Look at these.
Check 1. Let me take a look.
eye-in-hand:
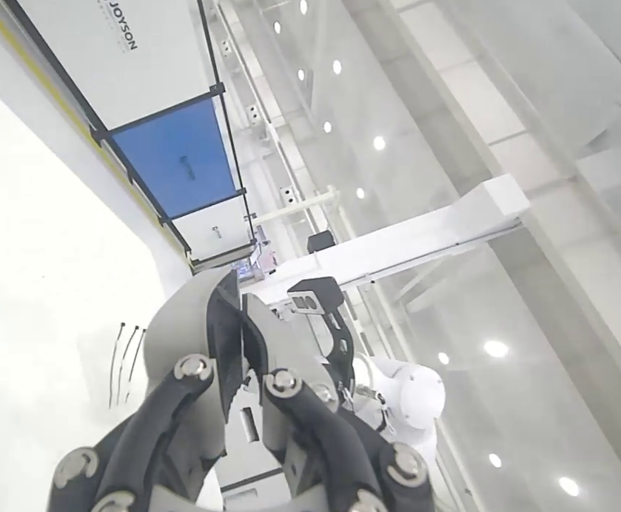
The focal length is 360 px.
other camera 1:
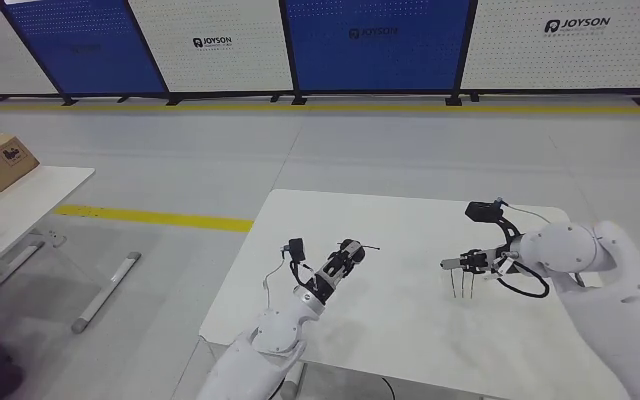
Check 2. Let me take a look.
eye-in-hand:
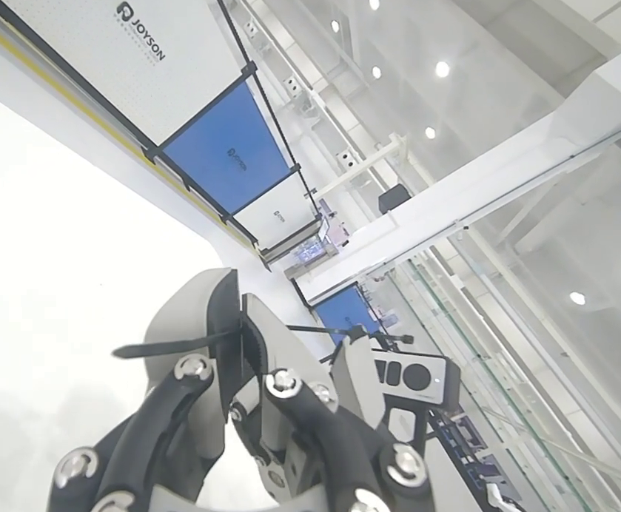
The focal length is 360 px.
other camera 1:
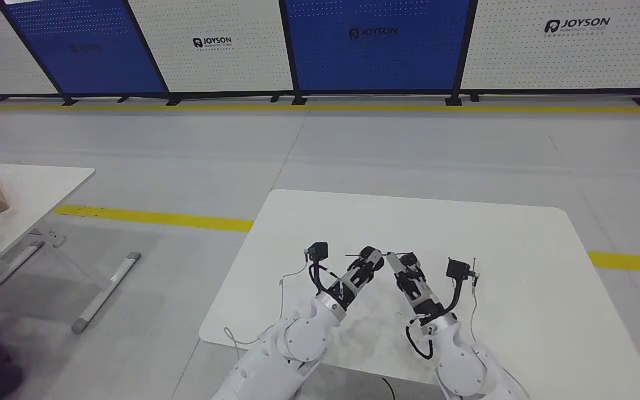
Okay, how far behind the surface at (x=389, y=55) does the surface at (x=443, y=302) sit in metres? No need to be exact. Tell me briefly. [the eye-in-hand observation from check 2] About 0.9 metres further away.
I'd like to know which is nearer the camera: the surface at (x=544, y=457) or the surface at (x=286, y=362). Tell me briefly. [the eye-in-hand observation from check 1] That's the surface at (x=286, y=362).
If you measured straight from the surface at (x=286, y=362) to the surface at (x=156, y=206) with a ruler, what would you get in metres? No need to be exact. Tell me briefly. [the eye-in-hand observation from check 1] Roughly 3.3 metres in a straight line.
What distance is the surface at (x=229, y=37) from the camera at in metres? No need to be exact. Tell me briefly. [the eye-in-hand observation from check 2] I'd say 2.1 metres.
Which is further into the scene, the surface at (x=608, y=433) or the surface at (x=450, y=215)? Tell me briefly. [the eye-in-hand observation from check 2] The more distant is the surface at (x=608, y=433).
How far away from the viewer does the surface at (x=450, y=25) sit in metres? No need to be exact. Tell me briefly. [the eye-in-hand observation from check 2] The camera is 3.9 metres from the surface at (x=450, y=25).
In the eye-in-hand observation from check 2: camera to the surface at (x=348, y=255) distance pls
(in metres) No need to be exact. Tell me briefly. Roughly 3.9 metres from the viewpoint.
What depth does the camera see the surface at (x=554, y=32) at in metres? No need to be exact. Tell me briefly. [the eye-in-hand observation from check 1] 2.9 metres or so.
